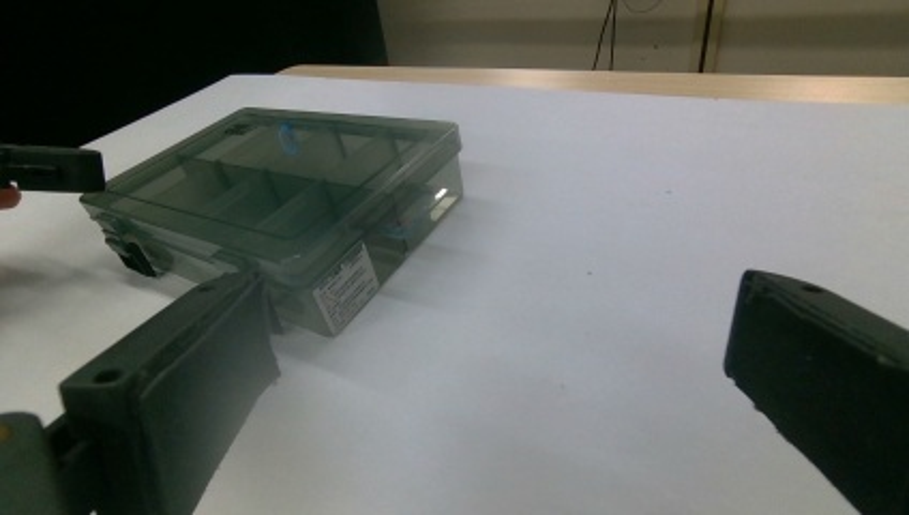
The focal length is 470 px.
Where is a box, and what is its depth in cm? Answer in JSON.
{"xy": [335, 177], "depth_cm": 24.7}
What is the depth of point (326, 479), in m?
0.162
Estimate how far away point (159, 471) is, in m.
0.060
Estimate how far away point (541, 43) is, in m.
1.488
